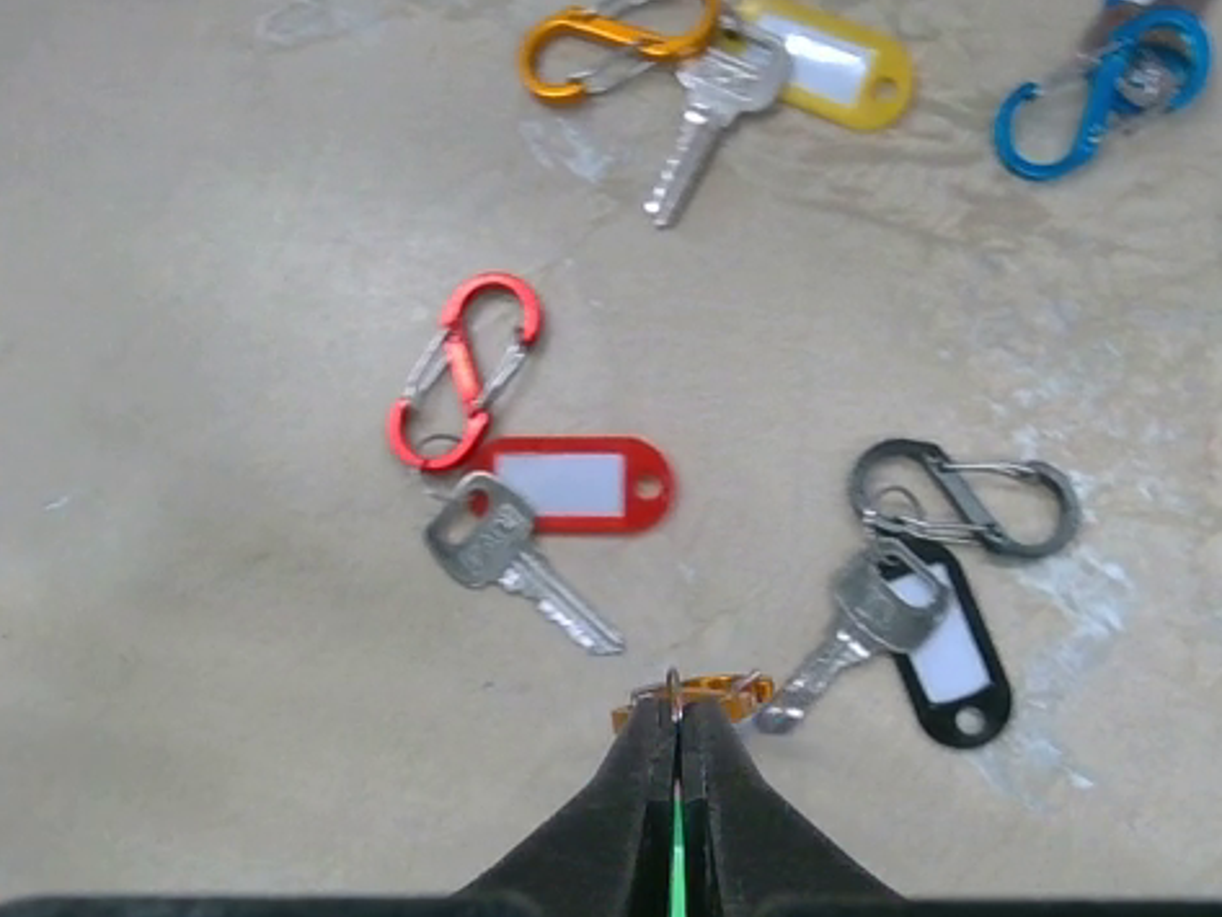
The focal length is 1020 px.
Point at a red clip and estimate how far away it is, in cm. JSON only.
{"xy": [448, 352], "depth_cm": 24.2}
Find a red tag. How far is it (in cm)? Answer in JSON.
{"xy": [592, 484], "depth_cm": 23.5}
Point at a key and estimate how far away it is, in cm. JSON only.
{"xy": [494, 554], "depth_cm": 23.6}
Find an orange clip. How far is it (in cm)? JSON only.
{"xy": [644, 45], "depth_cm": 24.3}
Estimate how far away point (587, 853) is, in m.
0.088
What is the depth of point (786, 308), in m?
0.240
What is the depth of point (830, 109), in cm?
24.2
